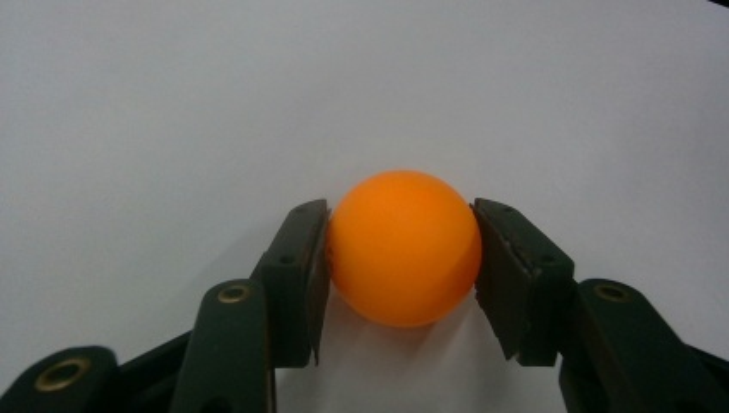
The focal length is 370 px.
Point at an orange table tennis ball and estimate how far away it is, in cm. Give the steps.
Pixel: (403, 236)
Edges: (404, 171), (404, 326)
Span in the image = 326 - 171 = 155 px
True span ~ 3.2 cm
Depth = focal length * true span / span in the image = 370 * 3.2 / 155 = 7.6 cm
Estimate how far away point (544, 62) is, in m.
0.186
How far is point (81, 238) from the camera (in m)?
0.112
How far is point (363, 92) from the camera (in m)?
0.160
